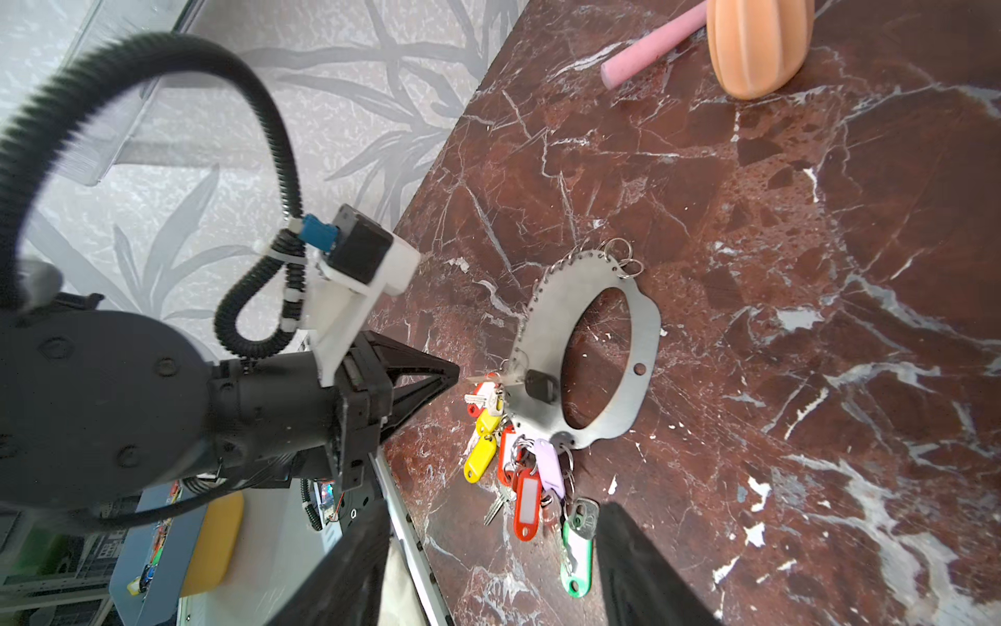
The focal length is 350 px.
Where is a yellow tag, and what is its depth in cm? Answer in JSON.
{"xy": [485, 450], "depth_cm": 33.3}
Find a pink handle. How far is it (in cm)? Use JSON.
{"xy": [623, 66], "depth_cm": 35.4}
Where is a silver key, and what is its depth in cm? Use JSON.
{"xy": [505, 496], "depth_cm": 31.0}
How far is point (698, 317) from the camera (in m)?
0.26
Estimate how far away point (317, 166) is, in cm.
59.8
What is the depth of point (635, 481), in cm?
25.0
